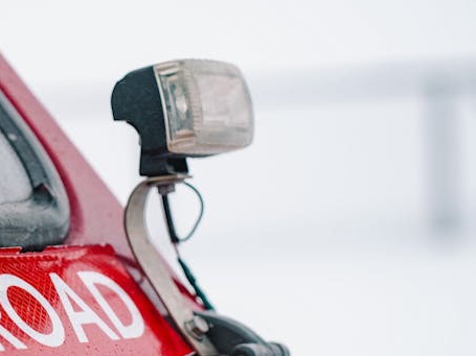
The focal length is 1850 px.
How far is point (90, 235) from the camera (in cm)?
127.2
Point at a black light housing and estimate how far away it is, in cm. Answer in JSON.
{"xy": [184, 112], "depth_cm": 116.3}
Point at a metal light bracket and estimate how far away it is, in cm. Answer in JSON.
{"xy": [160, 266], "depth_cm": 127.4}
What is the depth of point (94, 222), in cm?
128.5
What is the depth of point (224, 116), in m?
1.172
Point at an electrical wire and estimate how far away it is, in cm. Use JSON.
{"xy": [183, 240], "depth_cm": 134.4}
